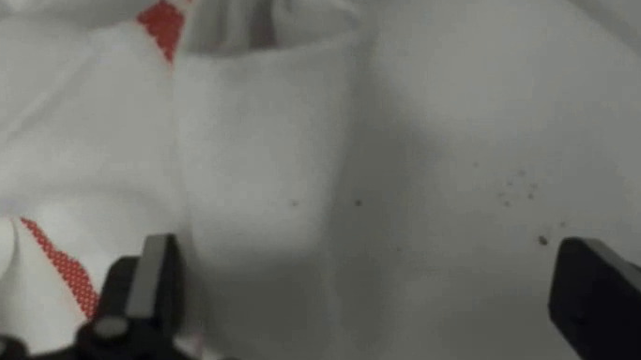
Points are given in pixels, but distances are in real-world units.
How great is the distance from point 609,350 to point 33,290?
0.551ft

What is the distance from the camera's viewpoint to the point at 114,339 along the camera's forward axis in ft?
0.346

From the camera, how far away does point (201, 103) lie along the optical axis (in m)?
0.152

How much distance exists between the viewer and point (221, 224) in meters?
0.154

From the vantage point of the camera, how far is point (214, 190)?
0.503ft

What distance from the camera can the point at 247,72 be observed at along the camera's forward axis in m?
0.153

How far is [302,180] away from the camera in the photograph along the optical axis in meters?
0.155

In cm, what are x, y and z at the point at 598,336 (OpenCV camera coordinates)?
(5.5, 3.1, 14.6)

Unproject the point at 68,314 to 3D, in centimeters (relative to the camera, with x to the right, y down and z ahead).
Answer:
(-8.3, 4.5, 21.8)

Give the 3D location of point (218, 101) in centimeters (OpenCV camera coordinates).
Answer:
(-2.3, -1.8, 15.2)

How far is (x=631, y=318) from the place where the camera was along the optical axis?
0.136 meters

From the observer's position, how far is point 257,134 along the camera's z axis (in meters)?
0.154

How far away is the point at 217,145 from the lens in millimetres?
153
